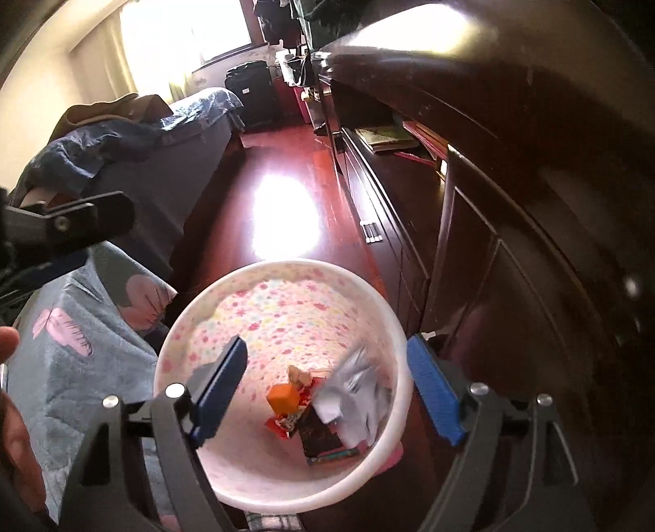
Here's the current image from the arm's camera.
Prompt: Tell me whether pixel column 246, row 282 is closer to the camera than pixel column 484, row 296.
1. Yes
2. No
Response: 2

Prompt: Give the depth of pixel column 226, row 311 relative to the camera.
1. 502 millimeters
2. 257 millimeters
3. 979 millimeters
Response: 2

Prompt: How far is pixel column 496, row 216 away from pixel column 170, row 181?
1. 2158 millimeters
2. 3092 millimeters
3. 1506 millimeters
4. 1051 millimeters
Response: 4

